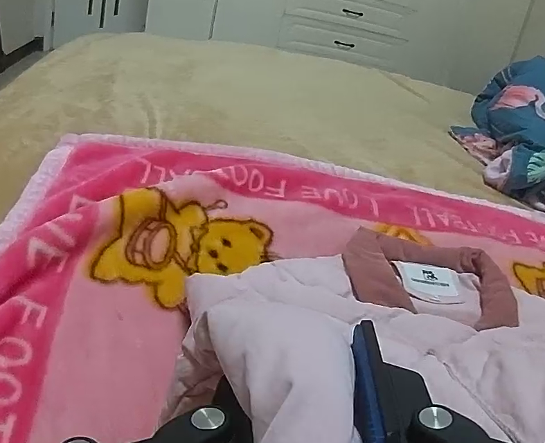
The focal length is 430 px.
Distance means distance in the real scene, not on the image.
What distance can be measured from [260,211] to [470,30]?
2.526 m

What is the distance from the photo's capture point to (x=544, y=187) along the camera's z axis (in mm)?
816

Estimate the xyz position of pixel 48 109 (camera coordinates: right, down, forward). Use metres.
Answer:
(-0.463, -0.228, 0.767)

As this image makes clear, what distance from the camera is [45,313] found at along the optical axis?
374 mm

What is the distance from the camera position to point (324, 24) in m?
2.334

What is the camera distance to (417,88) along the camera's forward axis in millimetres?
1482

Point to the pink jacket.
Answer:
(516, 356)

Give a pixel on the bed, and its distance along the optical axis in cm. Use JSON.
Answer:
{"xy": [179, 84], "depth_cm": 100.8}

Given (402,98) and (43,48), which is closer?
(402,98)

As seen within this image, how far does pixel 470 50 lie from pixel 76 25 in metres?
2.804

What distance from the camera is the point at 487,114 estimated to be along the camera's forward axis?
42.19 inches

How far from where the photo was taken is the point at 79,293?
0.406m

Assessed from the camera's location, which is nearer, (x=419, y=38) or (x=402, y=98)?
(x=402, y=98)

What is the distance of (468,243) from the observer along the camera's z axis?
2.018 ft

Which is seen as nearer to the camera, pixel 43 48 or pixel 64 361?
pixel 64 361

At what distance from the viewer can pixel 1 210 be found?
0.493 meters

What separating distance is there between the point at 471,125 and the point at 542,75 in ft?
1.062

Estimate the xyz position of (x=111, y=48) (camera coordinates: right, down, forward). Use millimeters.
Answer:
(-514, -542, 1198)

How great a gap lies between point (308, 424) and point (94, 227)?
1.449 feet
